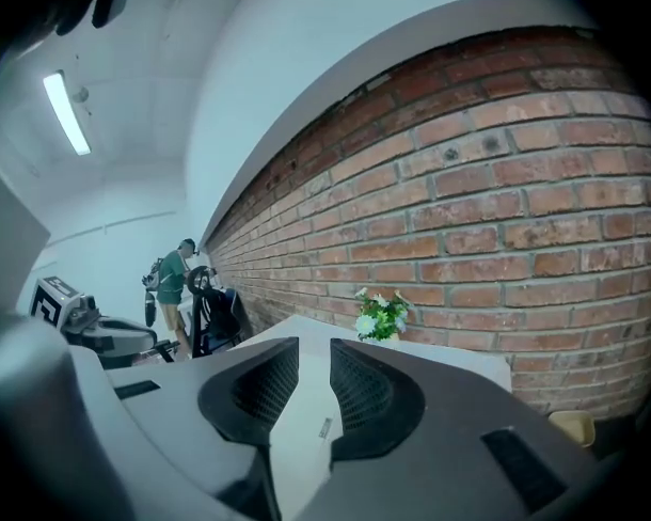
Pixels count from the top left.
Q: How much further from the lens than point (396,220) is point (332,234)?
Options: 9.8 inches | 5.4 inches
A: 5.4 inches
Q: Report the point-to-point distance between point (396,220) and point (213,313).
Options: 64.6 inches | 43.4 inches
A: 64.6 inches
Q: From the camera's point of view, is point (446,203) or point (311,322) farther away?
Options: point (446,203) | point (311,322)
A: point (311,322)
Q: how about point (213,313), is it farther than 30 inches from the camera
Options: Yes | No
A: Yes
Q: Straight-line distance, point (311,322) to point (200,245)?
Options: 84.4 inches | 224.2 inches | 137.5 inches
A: 84.4 inches
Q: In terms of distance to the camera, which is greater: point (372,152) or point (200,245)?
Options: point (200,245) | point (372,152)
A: point (200,245)
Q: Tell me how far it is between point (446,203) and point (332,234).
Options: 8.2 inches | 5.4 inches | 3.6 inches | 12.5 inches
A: 12.5 inches
